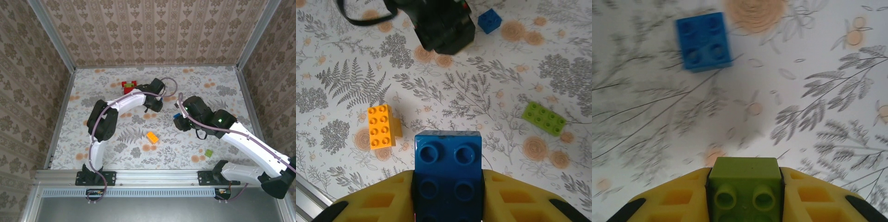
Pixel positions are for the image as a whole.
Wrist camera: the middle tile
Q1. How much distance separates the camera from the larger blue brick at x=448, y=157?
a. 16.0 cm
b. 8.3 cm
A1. b

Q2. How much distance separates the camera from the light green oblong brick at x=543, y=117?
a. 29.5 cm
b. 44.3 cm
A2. a

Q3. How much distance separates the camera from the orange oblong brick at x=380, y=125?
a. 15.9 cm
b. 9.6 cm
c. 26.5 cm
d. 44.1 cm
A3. c

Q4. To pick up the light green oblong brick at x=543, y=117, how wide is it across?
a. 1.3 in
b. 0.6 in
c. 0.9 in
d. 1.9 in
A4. a

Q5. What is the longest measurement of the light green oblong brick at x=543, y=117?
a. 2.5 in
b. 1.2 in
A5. a

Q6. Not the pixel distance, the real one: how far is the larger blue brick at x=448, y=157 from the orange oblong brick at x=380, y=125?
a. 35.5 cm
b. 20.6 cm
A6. b

